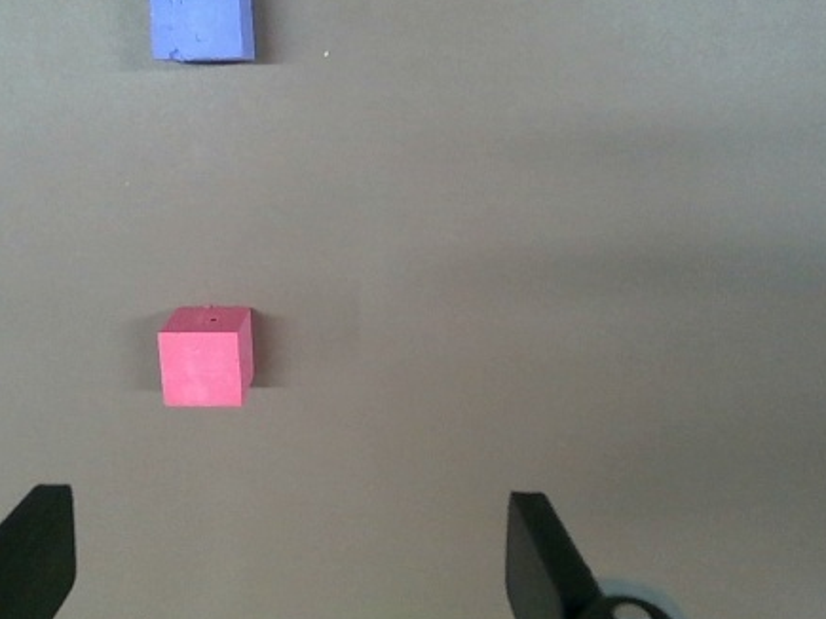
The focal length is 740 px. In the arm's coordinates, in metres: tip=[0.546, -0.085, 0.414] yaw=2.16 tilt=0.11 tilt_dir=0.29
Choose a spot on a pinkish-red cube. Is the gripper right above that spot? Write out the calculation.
Pinkish-red cube: at (204, 359)
Going straight down, the gripper lands at: (343, 230)
Gap right in the picture ≈ -0.102 m
Gap up in the picture ≈ -0.086 m
Picture right, in the arm's axes = (cos(yaw), sin(yaw)) = (cos(2.16), sin(2.16)) = (-0.556, 0.831)
Picture up, in the arm's axes = (-sin(yaw), cos(yaw)) = (-0.831, -0.556)
Move = gap right × picture right + gap up × picture up = -0.102 × (-0.556, 0.831) + (-0.086) × (-0.831, -0.556) = (0.128, -0.037) m
Goal = tip + move = (0.546, -0.085) + (0.128, -0.037) = (0.674, -0.122) m
Distance to move = √(0.128² + (-0.037)²) = 0.133 m
Lined up (within 0.02 m)? 0.133 ≥ 0.02, so no
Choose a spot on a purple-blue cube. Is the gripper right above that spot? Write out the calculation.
Purple-blue cube: at (198, 18)
Going straight down, the gripper lands at: (343, 230)
Gap right in the picture ≈ -0.091 m
Gap up in the picture ≈ 0.153 m
Picture right, in the arm's axes = (cos(yaw), sin(yaw)) = (cos(2.16), sin(2.16)) = (-0.556, 0.831)
Picture up, in the arm's axes = (-sin(yaw), cos(yaw)) = (-0.831, -0.556)
Move = gap right × picture right + gap up × picture up = -0.091 × (-0.556, 0.831) + 0.153 × (-0.831, -0.556) = (-0.077, -0.161) m
Goal = tip + move = (0.546, -0.085) + (-0.077, -0.161) = (0.469, -0.246) m
Distance to move = √((-0.077)² + (-0.161)²) = 0.178 m
Lined up (within 0.02 m)? 0.178 ≥ 0.02, so no
